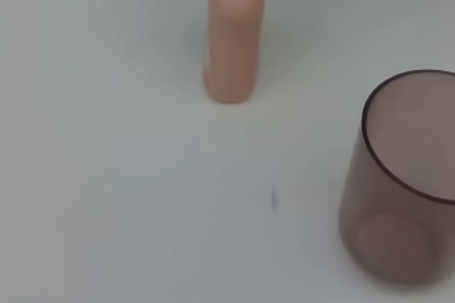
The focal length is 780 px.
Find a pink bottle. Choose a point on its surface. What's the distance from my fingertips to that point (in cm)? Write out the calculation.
Where the fingertips would meet: at (229, 253), depth ~ 12.4 cm
Pink bottle: at (236, 17), depth ~ 41.4 cm
Ahead = object depth - fingertip depth = 41.4 - 12.4 = 29.0 cm
Right of the fingertips ~ 1.2 cm
Down from the fingertips ~ -5.4 cm
Straight-line distance = sqrt(ahead**2 + right**2 + down**2) = sqrt(29.0**2 + 1.2**2 + (-5.4)**2) = 29.5 cm
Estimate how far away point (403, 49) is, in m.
0.504
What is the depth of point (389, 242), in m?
0.367
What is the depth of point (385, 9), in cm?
52.5
